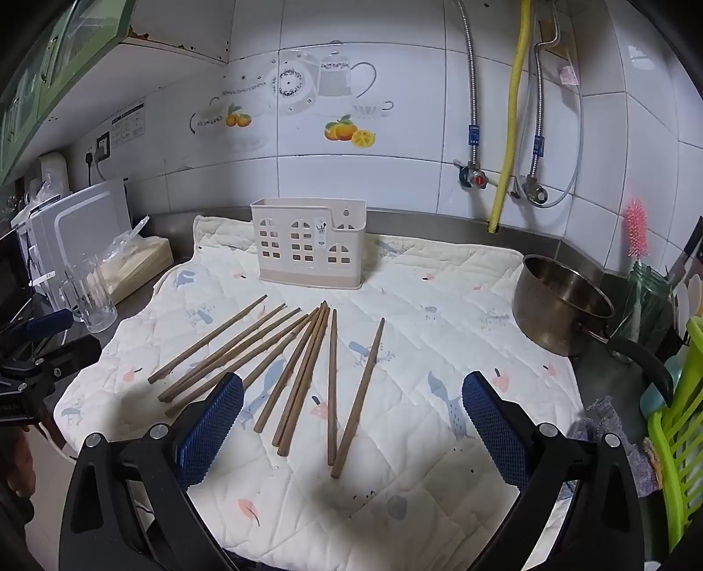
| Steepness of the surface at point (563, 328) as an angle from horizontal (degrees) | 82° |
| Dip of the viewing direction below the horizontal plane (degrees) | 29° |
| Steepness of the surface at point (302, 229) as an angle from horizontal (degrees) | 87° |
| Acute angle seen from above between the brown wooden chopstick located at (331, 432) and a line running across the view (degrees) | 88° |
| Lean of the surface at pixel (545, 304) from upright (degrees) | 8° |
